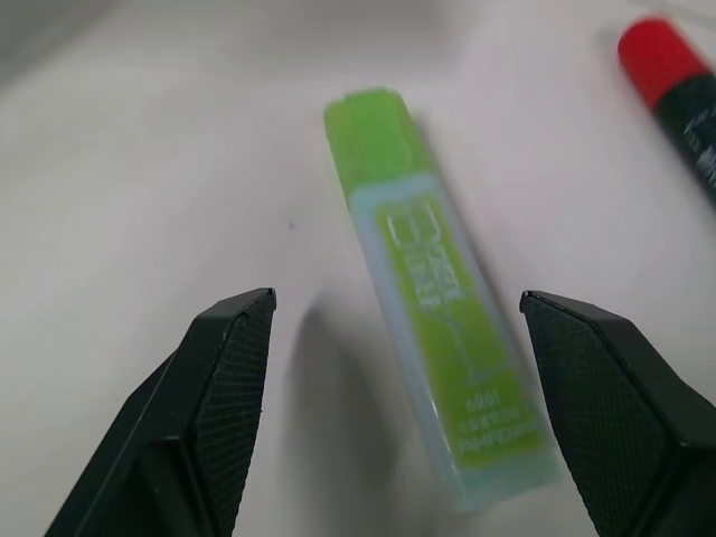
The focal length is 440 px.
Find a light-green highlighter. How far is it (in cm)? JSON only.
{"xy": [430, 290], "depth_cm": 10.5}
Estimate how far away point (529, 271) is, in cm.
11.7
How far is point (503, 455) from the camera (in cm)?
8.9
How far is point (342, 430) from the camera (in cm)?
10.5
